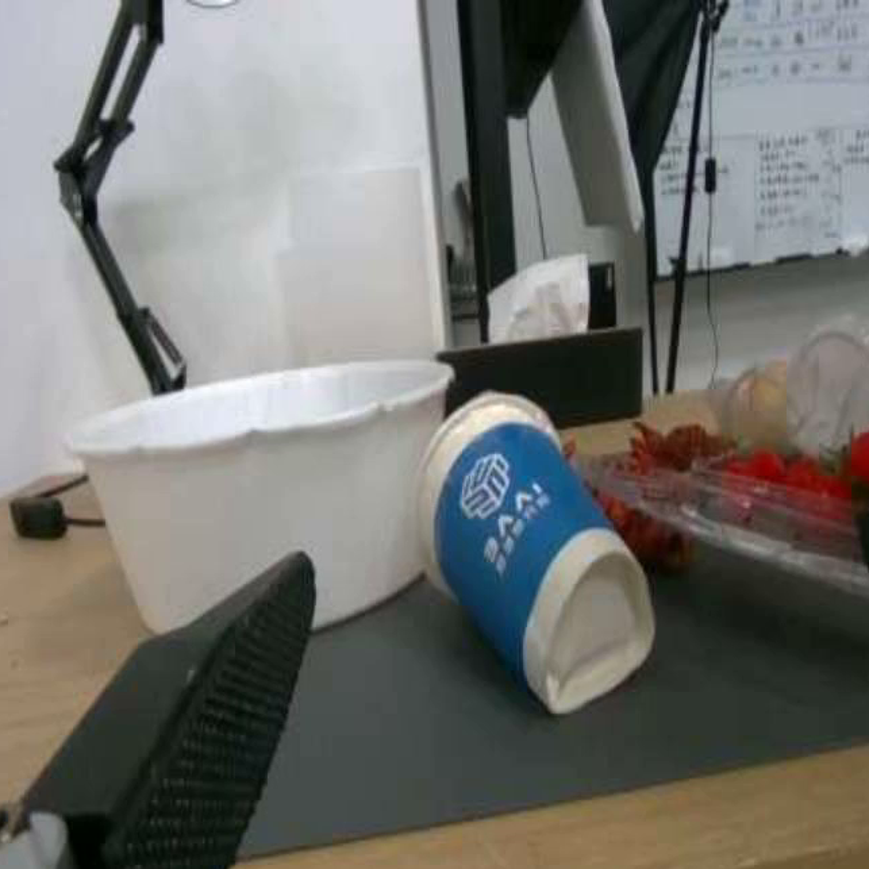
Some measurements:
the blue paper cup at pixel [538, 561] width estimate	8 cm
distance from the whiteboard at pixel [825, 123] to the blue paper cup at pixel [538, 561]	277 cm
